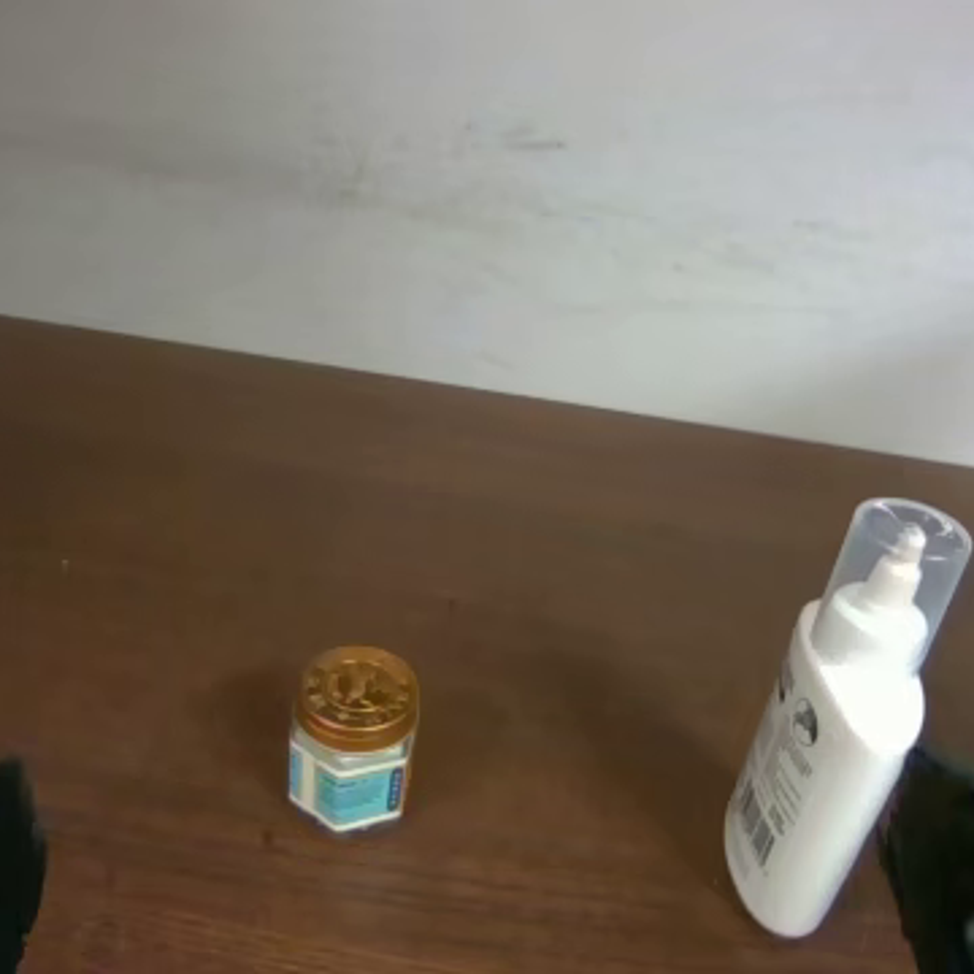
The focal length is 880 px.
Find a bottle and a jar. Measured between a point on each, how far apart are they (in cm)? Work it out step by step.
Bottle: pixel (840, 726), depth ≈ 23.1 cm
Jar: pixel (353, 726), depth ≈ 26.9 cm
Offset across the image ≈ 13.4 cm
Depth offset = 26.9 - 23.1 = 3.8 cm
Straight-line distance = sqrt(offset across the image^2 + depth offset^2) = sqrt(13.4^2 + 3.8^2) = 13.9 cm
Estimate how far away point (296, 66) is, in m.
0.558
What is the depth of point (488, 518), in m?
0.483
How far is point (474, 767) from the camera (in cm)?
32.6
